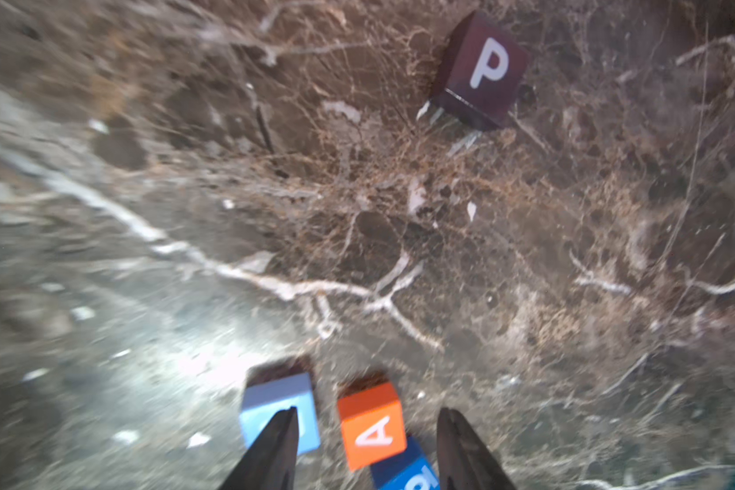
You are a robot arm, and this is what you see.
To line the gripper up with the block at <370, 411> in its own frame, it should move 0.1 inches right and 1.4 inches down.
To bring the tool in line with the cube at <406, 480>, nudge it right.
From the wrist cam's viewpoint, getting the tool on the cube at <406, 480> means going down.
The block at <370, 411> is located 1.9 inches from the end effector's fingertips.
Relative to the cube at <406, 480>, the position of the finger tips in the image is higher.
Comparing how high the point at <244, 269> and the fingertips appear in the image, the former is higher.
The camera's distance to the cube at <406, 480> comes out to 6.2 inches.
